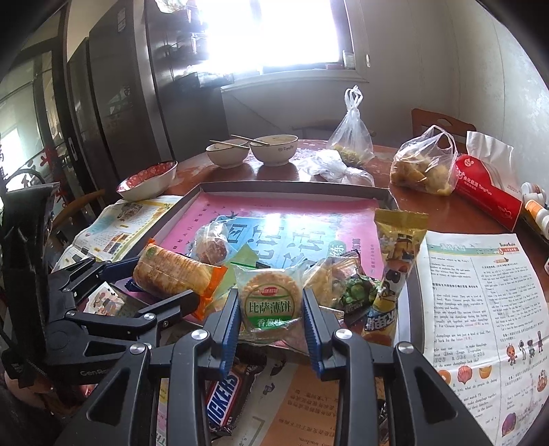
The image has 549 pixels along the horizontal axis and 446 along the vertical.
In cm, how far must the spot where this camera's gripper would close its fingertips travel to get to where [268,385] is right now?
7.4

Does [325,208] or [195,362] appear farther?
[325,208]

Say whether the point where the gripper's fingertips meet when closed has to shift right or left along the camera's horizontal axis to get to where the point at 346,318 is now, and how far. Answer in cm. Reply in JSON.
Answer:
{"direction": "right", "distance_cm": 5.4}

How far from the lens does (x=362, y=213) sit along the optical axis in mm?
256

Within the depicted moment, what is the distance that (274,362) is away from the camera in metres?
0.15

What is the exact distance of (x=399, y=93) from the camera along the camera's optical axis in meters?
0.82

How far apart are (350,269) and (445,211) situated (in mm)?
265

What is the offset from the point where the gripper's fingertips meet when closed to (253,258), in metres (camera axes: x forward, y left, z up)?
(0.053, 0.017, 0.021)

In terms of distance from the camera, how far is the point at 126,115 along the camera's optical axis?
0.70 m

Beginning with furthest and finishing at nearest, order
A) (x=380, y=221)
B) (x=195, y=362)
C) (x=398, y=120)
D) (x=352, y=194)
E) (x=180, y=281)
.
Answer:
(x=398, y=120) > (x=352, y=194) > (x=180, y=281) > (x=380, y=221) > (x=195, y=362)

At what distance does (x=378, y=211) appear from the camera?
131mm

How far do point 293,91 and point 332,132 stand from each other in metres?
0.35

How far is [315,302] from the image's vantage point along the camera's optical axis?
0.335 ft

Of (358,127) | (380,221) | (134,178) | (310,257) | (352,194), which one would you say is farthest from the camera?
(134,178)

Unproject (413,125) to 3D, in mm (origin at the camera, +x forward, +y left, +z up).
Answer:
(767, -717, 581)

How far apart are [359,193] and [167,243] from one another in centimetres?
27.4

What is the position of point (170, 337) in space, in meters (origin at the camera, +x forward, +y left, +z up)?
(0.170, 0.097, -0.093)

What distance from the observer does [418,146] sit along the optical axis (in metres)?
0.31

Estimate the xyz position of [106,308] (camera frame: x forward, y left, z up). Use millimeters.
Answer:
(196, 211, -86)

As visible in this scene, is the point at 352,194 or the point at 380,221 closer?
the point at 380,221

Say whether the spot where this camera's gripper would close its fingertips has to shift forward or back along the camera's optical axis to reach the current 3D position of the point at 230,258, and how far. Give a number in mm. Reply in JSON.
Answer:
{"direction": "forward", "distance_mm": 65}

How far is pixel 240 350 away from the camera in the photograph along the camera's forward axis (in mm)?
144

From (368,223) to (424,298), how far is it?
11.4 centimetres

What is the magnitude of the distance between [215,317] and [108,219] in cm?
47.1

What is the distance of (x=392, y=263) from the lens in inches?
4.46

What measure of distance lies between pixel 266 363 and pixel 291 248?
0.13 m
